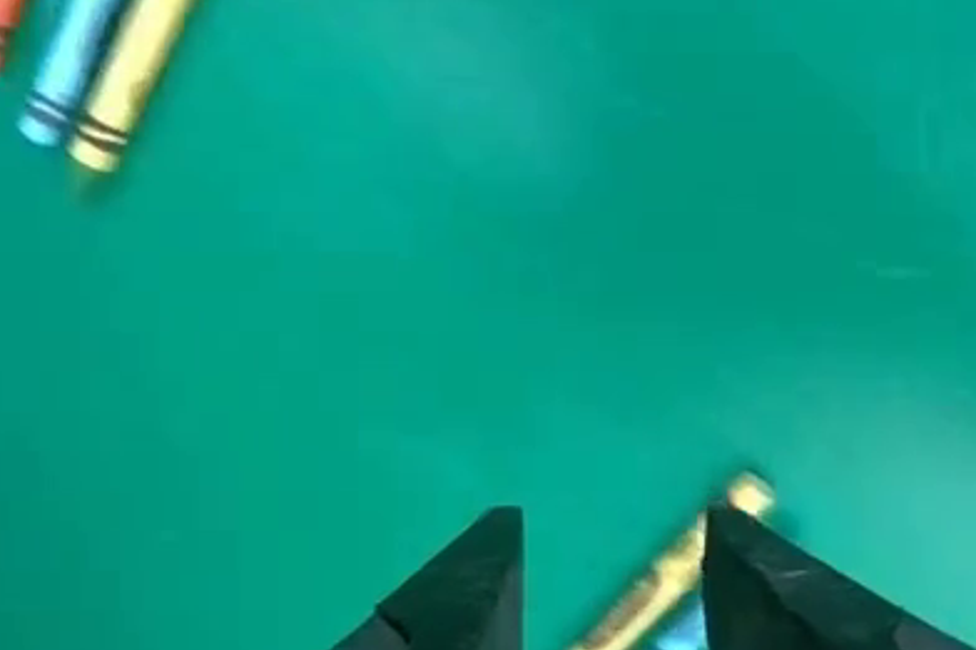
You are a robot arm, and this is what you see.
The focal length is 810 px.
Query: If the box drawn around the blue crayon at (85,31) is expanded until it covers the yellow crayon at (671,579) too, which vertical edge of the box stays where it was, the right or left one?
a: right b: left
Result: b
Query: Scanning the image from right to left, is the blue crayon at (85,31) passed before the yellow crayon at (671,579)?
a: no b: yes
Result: a
